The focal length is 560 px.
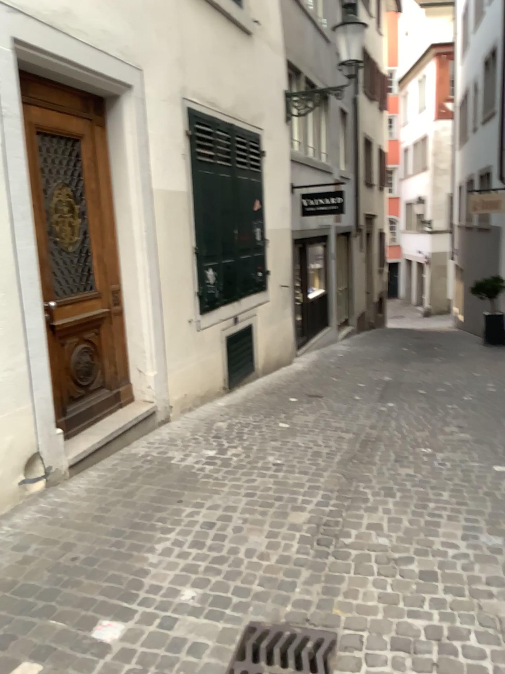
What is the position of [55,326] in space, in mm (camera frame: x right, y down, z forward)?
(-1425, -61, 3990)

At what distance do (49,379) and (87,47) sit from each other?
2330 mm

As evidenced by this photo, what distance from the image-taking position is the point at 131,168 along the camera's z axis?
4613 mm

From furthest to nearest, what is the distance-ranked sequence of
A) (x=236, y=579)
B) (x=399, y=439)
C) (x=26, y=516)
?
(x=399, y=439), (x=26, y=516), (x=236, y=579)

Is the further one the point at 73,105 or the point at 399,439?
the point at 399,439

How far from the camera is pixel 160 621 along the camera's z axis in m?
2.33

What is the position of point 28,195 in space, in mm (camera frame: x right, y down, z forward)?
(-1359, -847, 3359)

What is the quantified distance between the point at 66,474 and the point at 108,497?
47 centimetres

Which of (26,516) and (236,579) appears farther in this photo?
(26,516)

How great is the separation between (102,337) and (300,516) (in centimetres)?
229

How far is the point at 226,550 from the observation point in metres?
2.85

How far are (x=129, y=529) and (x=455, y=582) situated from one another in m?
1.70

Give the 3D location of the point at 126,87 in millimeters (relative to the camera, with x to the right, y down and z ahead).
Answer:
(-1008, -1964, 4398)

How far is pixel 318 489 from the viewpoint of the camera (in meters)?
3.55

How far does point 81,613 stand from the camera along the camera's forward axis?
238 cm

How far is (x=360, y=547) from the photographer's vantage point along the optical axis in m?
2.81

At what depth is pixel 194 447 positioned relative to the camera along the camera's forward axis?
14.4ft

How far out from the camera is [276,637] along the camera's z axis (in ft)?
7.36

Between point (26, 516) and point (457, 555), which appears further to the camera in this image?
point (26, 516)

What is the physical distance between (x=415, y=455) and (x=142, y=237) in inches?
111

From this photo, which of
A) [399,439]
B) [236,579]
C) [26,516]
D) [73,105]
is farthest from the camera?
[399,439]

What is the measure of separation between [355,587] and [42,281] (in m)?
2.71

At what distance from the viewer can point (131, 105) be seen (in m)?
4.54
